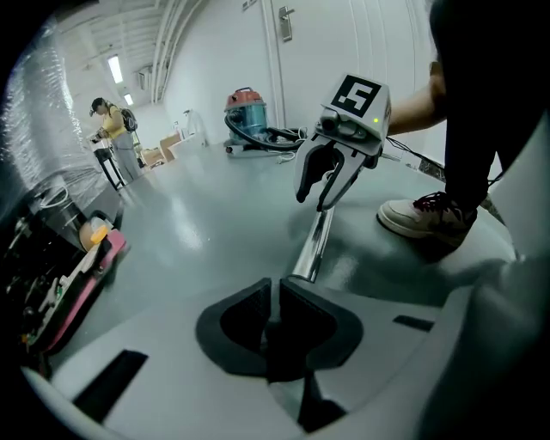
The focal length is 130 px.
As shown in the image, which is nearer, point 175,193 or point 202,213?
point 202,213

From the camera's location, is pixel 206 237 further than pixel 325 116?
Yes

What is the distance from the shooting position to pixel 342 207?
0.331 m

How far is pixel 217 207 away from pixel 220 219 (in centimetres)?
6.6

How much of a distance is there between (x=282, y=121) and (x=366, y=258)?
122.6 centimetres

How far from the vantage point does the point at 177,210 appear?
0.401 m

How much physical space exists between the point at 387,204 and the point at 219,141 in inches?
96.78

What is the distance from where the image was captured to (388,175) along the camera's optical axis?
0.469 m

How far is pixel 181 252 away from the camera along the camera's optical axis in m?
0.263

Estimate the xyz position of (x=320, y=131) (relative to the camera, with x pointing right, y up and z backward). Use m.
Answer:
(0.072, 0.136, -0.176)

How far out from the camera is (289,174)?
0.513 metres

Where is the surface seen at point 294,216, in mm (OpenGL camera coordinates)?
(48, 0, -320)

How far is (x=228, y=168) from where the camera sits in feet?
2.219

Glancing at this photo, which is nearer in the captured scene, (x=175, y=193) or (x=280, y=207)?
(x=280, y=207)

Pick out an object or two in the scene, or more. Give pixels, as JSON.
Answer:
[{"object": "wand", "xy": [311, 250]}]

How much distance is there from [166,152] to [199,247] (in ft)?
12.706

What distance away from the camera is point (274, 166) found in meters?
0.602

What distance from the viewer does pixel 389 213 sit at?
0.246 m
